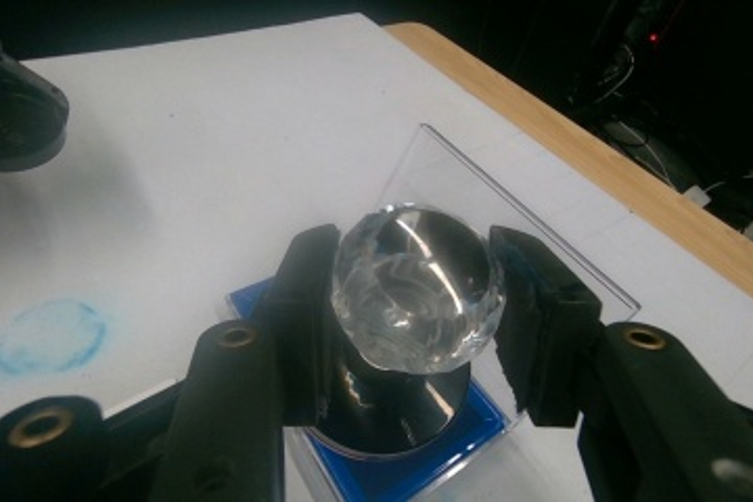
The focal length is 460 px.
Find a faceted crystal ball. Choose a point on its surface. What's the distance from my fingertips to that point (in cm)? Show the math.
Where the fingertips would meet: at (411, 277), depth ≈ 11.2 cm
Faceted crystal ball: at (417, 298), depth ≈ 9.1 cm
Forward = object depth - fingertip depth = 9.1 - 11.2 = -2.1 cm
Right of the fingertips ≈ -0.1 cm
Down from the fingertips ≈ 0.3 cm
Total distance = √(forward² + right² + down²) = √((-2.1)² + (-0.1)² + 0.3²) = 2.1 cm
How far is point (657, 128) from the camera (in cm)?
178.4
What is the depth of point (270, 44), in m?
0.473
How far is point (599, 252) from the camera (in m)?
0.328
